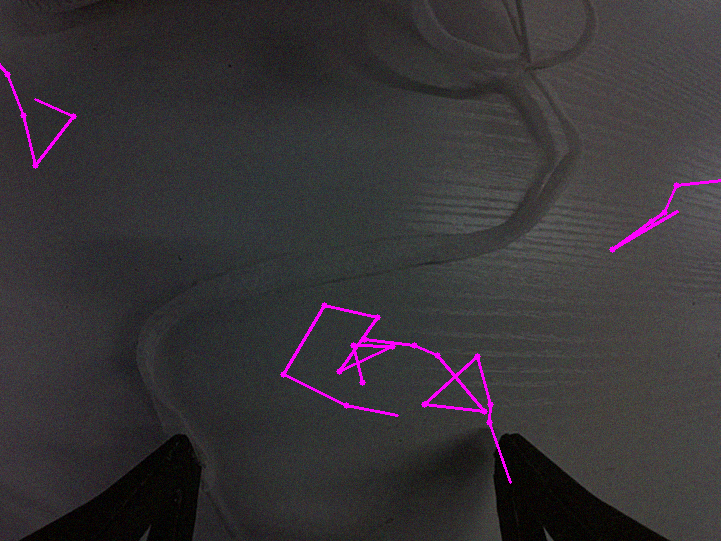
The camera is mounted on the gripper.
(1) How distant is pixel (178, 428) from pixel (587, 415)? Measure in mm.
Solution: 125
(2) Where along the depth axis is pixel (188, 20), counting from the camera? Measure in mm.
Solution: 101
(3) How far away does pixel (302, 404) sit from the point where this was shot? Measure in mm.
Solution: 99
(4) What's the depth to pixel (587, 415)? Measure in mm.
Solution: 99
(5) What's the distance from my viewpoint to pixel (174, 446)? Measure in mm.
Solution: 82
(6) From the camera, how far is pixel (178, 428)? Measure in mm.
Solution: 99
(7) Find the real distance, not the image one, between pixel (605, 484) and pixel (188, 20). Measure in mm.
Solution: 211
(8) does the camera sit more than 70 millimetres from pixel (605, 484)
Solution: Yes.
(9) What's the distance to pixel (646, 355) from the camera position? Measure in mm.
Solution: 99
